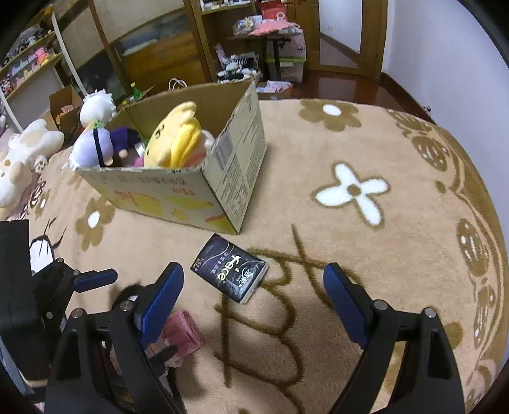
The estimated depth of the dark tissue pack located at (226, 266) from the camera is 18.0 centimetres.
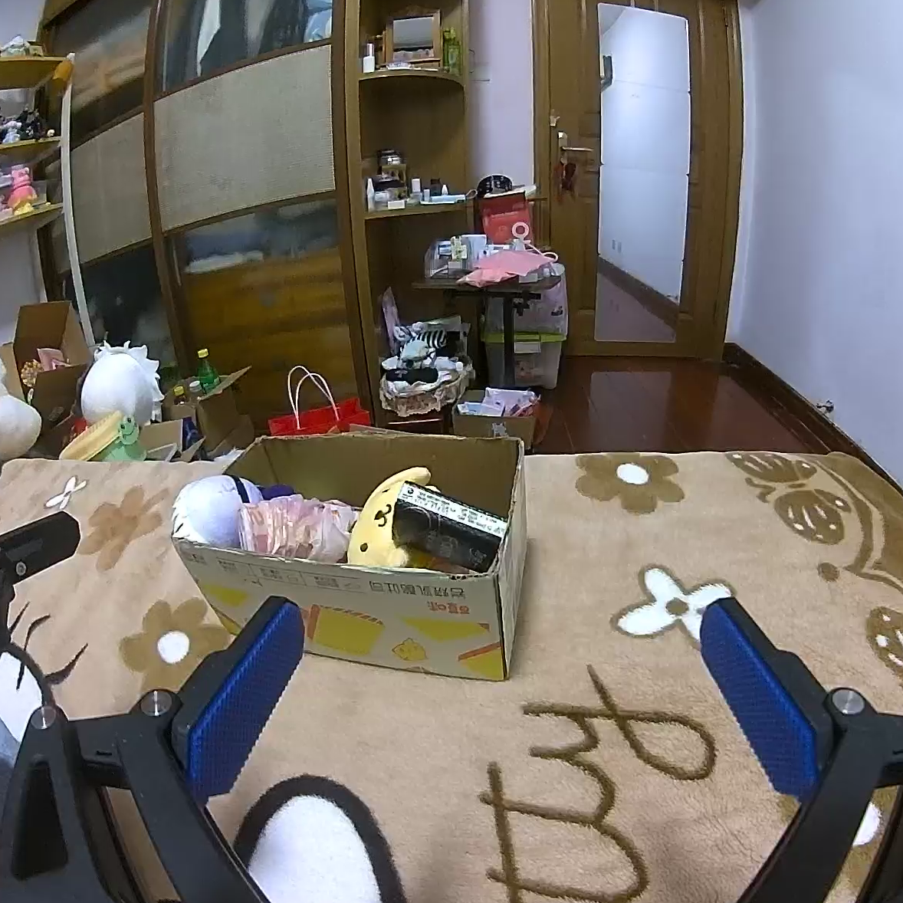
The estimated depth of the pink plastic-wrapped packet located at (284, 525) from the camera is 29.5 centimetres.
